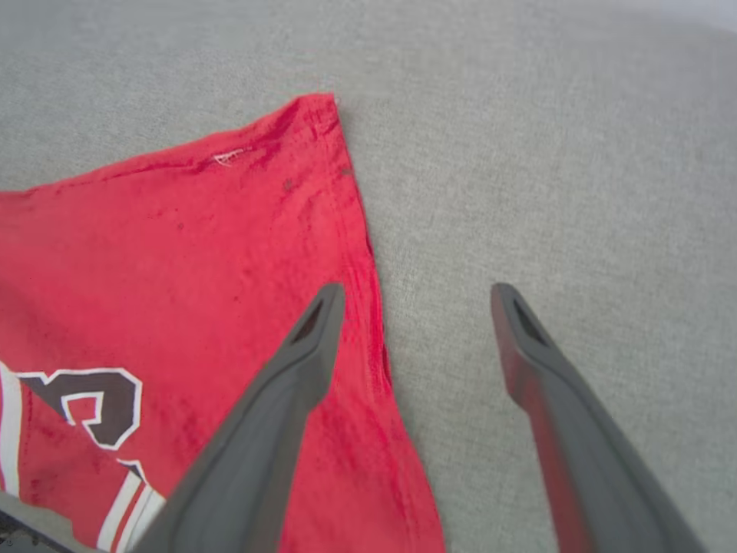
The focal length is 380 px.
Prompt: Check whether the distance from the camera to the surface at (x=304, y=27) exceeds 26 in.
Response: no

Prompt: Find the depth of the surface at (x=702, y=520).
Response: roughly 169 mm

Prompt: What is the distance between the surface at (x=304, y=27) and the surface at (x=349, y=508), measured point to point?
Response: roughly 334 mm

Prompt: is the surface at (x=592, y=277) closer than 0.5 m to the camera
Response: yes

